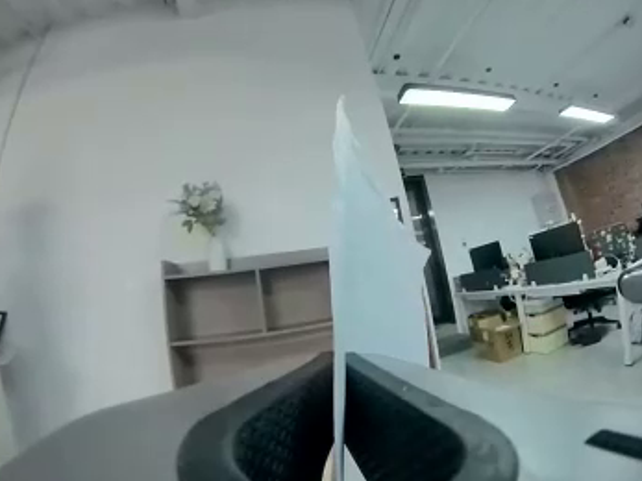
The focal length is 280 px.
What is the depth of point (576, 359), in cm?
221.1
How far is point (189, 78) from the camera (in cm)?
119.2
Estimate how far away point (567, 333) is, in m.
2.840
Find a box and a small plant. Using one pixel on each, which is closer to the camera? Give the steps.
Box: pixel (502, 341), depth ≈ 298.6 cm
Small plant: pixel (200, 204), depth ≈ 87.8 cm
Depths: 87.8 < 298.6
Closer: small plant
